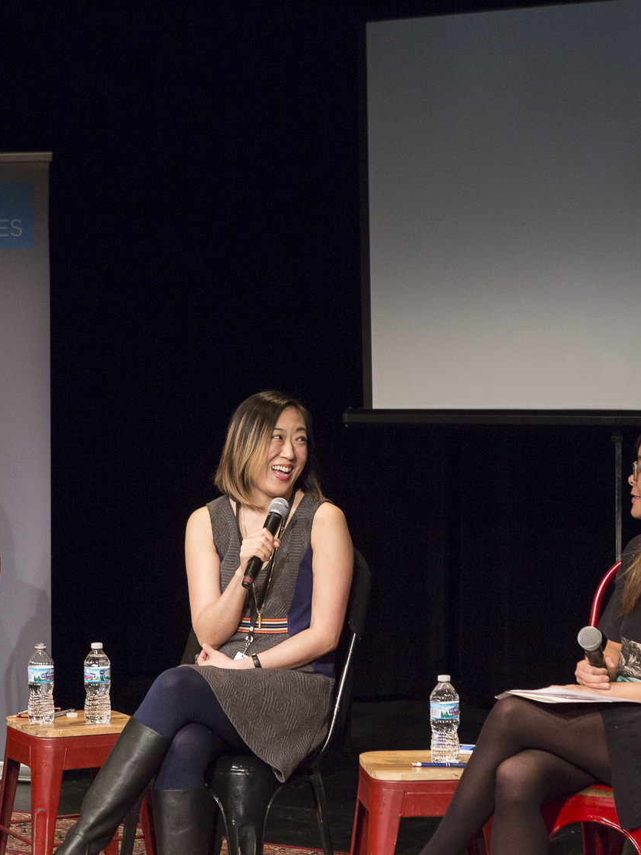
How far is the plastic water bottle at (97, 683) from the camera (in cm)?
360.9
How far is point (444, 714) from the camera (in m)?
3.098
